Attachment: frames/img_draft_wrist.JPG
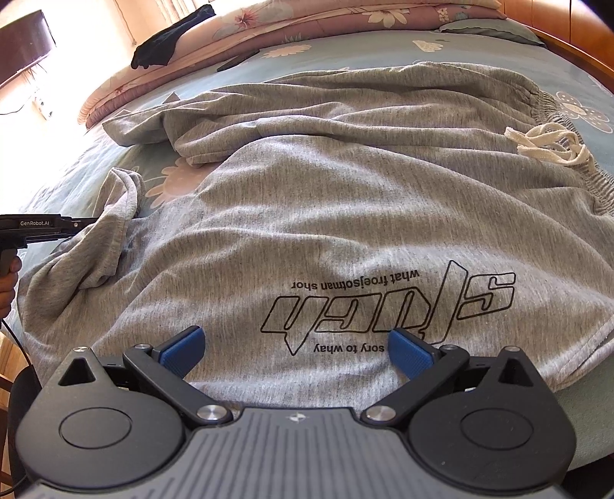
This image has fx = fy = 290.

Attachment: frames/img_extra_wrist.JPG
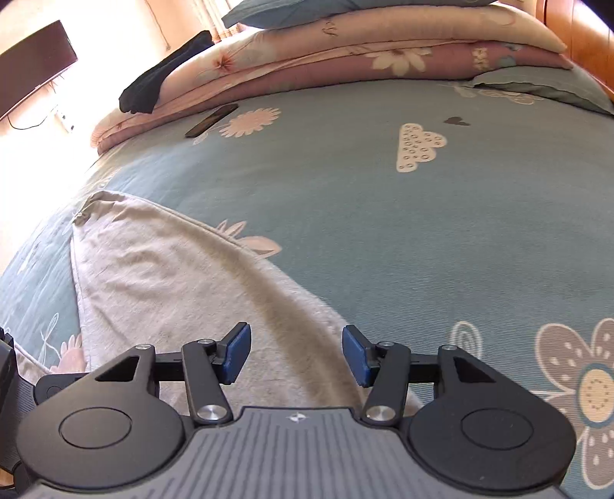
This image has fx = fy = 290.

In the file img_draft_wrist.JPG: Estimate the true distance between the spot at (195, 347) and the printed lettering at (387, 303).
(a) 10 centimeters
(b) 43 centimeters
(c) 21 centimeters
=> a
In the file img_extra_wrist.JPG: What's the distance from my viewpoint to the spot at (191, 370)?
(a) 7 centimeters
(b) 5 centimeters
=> a
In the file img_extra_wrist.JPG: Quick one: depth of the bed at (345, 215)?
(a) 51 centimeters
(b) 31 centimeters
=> b
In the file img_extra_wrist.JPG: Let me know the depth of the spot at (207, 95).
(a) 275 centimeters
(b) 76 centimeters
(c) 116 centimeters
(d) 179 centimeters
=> b
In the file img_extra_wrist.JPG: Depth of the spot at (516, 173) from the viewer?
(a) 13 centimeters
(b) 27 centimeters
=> b
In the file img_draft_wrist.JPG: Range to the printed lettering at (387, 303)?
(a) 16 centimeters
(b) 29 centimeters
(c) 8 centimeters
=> a
